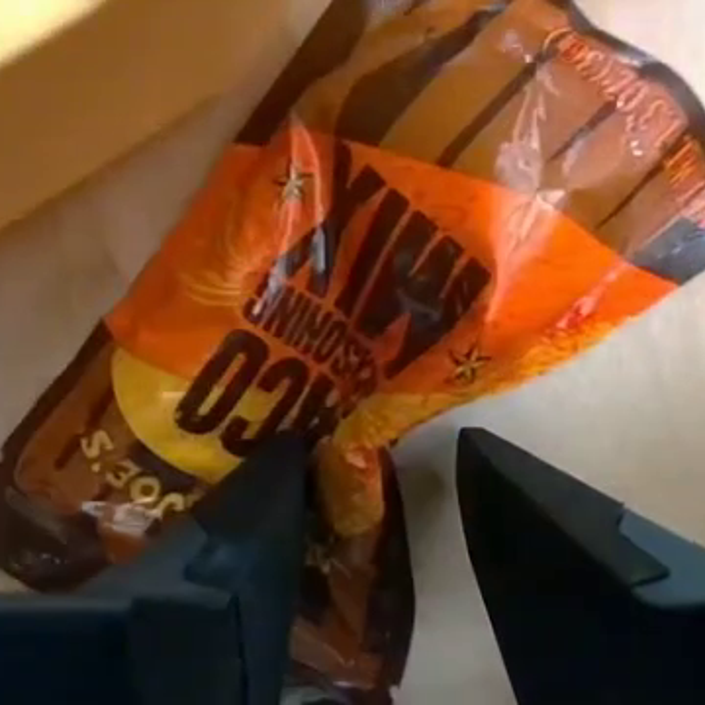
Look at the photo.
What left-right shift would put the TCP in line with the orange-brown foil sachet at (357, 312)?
0.4 cm to the left
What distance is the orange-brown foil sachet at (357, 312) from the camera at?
9.2 cm
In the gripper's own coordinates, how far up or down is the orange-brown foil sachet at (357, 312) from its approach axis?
2.8 cm up
